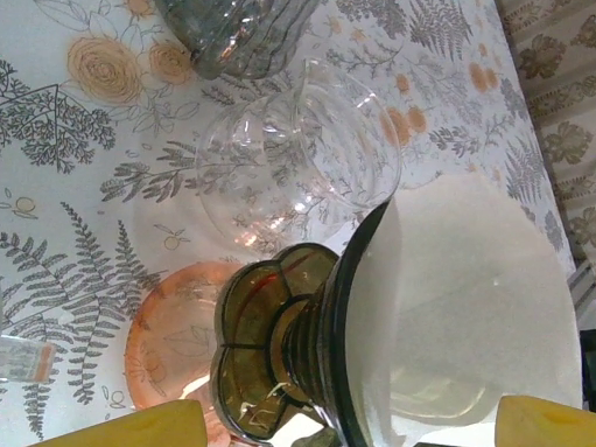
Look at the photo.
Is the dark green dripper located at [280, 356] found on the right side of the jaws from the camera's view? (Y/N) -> N
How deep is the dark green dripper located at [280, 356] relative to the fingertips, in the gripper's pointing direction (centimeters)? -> 8.4cm along the approach axis.
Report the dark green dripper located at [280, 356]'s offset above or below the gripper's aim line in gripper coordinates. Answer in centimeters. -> Go 5.1cm down.
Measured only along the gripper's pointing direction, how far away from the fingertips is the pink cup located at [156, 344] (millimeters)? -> 131mm along the approach axis.
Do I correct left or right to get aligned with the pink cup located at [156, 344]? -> Pretty sure it's left.
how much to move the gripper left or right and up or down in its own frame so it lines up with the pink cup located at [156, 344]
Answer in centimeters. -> Go 10.4cm left and 8.2cm down.
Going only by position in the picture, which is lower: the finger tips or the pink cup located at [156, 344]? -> In the picture, the finger tips appear lower than the pink cup located at [156, 344].
